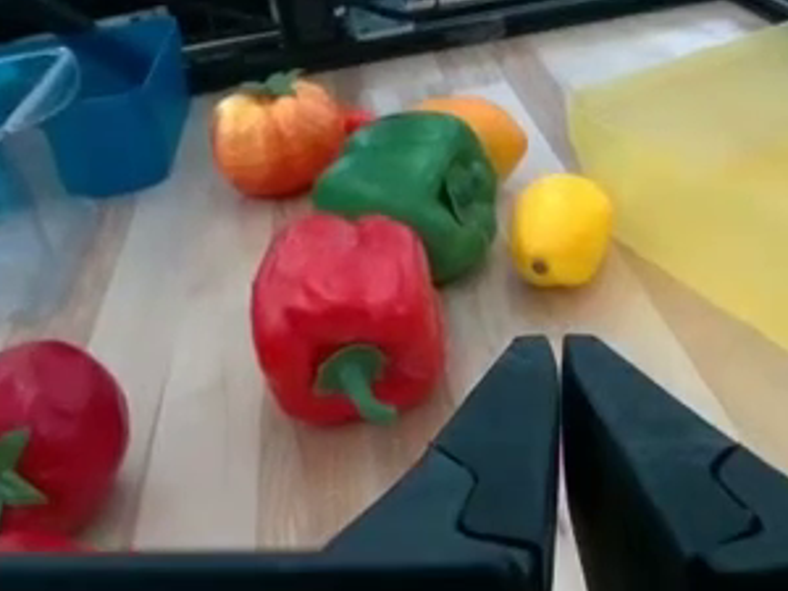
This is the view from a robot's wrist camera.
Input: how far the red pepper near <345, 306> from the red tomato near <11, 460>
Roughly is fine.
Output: Around 12 centimeters.
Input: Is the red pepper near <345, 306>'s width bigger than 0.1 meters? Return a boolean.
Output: False
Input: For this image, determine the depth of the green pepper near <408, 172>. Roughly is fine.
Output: Its depth is about 38 centimeters.
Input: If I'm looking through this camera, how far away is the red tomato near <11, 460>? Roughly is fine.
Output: That's 27 centimeters.
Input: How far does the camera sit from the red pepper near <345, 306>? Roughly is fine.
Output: Estimated at 30 centimeters.
